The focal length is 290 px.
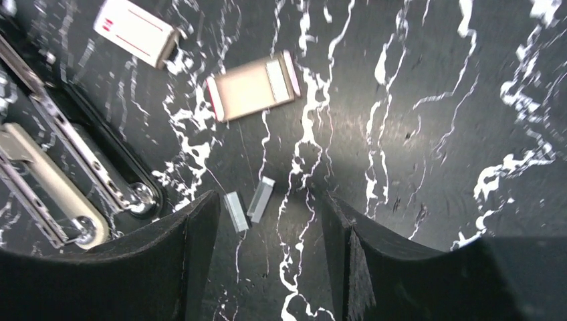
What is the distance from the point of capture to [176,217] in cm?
10.6

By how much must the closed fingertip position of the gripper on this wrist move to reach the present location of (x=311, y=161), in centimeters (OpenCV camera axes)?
(3.2, -1.9, 10.2)

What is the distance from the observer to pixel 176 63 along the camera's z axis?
0.871ft

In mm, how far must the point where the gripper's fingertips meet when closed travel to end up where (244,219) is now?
114

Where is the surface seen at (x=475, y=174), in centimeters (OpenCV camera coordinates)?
(15.4, 0.9, 23.2)

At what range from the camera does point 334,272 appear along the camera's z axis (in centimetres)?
11.2

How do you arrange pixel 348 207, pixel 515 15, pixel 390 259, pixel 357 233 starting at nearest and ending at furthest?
pixel 390 259 → pixel 357 233 → pixel 348 207 → pixel 515 15

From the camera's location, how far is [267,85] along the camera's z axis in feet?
0.822

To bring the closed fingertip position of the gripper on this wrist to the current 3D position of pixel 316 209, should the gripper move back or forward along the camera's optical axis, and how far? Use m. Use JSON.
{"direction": "forward", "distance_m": 0.103}

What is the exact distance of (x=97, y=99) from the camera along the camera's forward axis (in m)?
0.279

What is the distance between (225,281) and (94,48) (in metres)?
0.256

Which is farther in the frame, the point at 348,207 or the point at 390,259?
the point at 348,207

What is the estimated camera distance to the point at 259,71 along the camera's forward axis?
0.824ft

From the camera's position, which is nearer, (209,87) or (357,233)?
(357,233)

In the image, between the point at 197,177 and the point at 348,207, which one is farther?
the point at 197,177

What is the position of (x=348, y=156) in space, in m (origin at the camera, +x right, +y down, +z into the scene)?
(0.055, -0.006, 0.246)

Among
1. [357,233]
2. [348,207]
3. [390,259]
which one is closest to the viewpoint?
[390,259]

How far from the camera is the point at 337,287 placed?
0.106 m

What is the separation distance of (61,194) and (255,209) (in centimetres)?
19.2

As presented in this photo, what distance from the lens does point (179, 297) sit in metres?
0.089

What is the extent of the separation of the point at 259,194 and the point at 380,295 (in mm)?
200

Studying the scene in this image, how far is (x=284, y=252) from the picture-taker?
0.846 feet

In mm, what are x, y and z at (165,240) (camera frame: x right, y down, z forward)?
(-34, 22, 83)

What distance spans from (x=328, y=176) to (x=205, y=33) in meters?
0.168

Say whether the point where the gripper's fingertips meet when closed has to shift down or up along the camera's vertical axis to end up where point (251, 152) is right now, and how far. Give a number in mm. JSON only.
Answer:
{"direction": "up", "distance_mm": 27}

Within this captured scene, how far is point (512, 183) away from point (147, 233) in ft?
0.866

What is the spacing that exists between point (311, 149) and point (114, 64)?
205mm
